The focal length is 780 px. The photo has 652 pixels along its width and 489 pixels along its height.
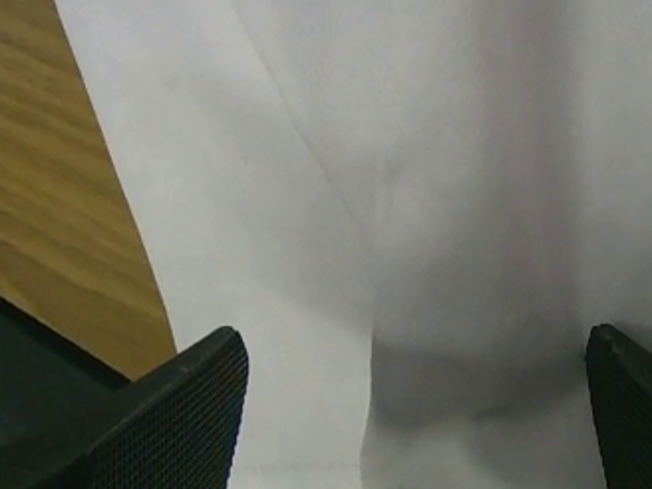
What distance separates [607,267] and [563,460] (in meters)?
0.045

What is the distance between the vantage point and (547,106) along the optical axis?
0.439ft

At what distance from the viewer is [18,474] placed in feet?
0.289

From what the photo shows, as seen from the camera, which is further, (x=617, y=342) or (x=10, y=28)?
(x=10, y=28)

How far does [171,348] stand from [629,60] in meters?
0.158

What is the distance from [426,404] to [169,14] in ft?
0.344

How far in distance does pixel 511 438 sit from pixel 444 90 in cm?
7.4

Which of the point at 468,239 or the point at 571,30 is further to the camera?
the point at 468,239

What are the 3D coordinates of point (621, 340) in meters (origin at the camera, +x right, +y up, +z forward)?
(0.051, -0.017, 0.130)

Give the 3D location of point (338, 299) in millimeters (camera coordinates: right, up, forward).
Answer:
(3, -13, 181)

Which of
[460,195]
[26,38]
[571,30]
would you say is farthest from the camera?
[26,38]

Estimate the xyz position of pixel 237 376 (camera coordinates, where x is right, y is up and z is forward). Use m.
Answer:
(-0.016, -0.024, 0.147)

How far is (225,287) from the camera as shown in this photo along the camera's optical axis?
0.203m

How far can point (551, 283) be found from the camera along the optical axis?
0.144 metres

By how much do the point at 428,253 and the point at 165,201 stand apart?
8.0 centimetres

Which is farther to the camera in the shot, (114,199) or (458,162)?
(114,199)

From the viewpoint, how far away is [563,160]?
135mm

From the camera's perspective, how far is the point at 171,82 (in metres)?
0.191

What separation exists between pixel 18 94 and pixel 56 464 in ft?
0.562

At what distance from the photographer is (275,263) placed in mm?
190

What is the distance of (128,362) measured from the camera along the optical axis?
25.1cm

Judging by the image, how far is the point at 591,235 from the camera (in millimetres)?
137

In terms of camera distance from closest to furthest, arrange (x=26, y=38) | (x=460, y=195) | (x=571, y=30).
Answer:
(x=571, y=30)
(x=460, y=195)
(x=26, y=38)
